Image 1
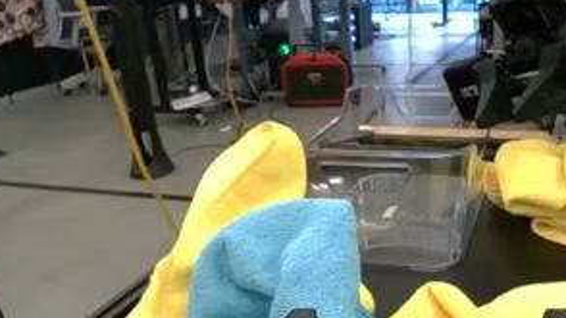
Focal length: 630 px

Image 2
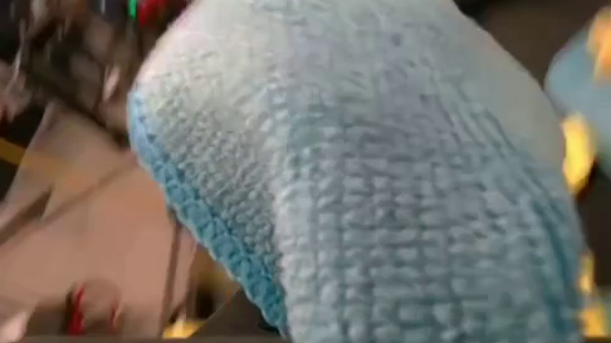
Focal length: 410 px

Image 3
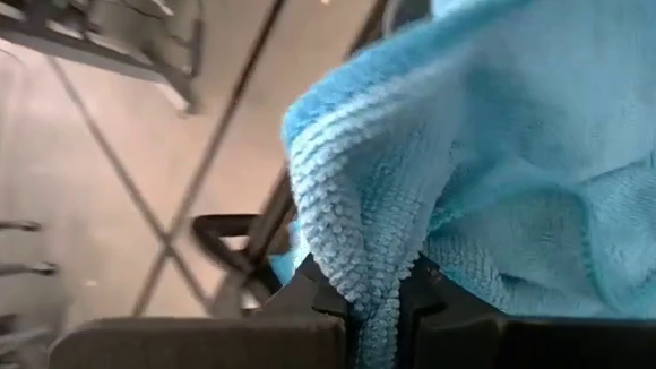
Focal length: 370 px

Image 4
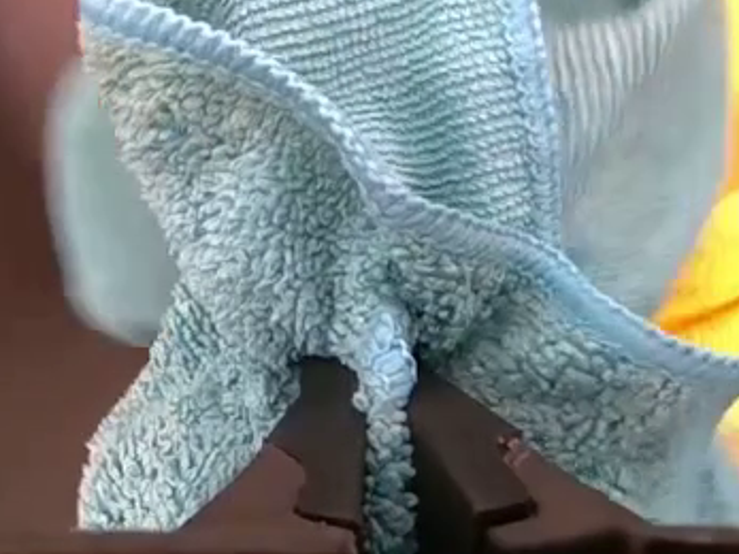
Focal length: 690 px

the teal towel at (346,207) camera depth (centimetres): 10
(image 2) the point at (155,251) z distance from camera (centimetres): 226
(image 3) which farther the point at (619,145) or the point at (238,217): point at (238,217)
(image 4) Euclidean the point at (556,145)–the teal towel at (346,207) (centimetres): 3
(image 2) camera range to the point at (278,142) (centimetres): 6
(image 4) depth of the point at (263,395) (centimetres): 10
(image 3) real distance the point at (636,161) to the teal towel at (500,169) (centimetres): 7
